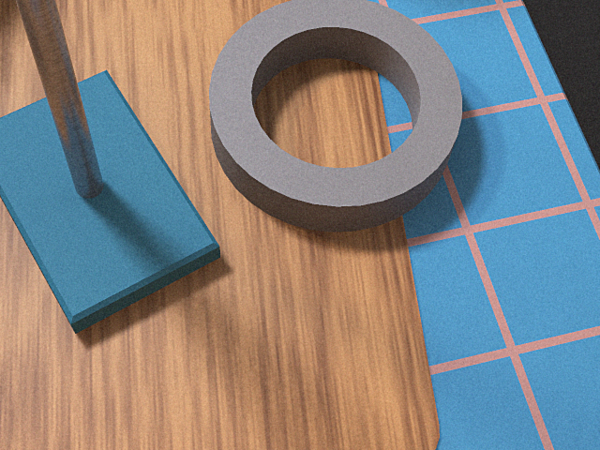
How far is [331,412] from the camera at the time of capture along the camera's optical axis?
1.301ft

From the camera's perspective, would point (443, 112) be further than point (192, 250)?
Yes

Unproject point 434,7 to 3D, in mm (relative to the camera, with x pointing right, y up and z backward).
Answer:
(68, 110, -496)

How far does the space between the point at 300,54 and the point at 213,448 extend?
0.192 meters

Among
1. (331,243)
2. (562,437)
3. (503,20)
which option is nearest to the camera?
(562,437)

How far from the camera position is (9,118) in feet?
1.427

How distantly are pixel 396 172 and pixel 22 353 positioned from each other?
17.3 cm

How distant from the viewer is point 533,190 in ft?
1.476

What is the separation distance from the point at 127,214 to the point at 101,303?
0.136 feet

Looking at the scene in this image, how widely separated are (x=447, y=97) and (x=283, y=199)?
90mm

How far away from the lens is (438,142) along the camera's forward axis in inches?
16.91

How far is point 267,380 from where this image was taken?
1.317ft

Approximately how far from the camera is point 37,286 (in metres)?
0.415

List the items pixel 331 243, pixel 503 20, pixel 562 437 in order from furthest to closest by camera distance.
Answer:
pixel 503 20 → pixel 331 243 → pixel 562 437

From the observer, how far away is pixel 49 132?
0.433 m

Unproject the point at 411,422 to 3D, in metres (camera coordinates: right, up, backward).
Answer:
(0.045, -0.080, -0.396)

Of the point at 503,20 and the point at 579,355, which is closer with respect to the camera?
the point at 579,355

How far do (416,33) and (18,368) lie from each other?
0.232 metres

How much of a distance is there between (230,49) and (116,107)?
0.190 feet

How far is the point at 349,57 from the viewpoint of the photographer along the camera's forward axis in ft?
1.558

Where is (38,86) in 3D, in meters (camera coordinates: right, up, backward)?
(-0.123, 0.065, -0.461)

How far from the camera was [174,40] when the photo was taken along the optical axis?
47.7cm

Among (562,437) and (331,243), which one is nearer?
(562,437)
